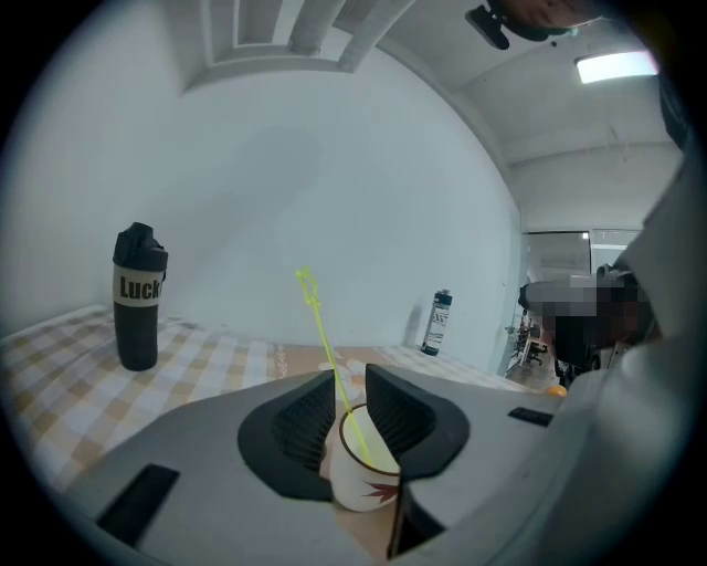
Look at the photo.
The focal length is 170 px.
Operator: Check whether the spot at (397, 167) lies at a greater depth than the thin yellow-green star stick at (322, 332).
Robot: yes
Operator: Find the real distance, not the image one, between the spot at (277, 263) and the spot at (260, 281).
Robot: It's about 6.7 cm.
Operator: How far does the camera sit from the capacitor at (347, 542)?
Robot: This photo doesn't show any capacitor.
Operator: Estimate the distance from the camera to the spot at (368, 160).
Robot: Estimated at 52.3 cm.
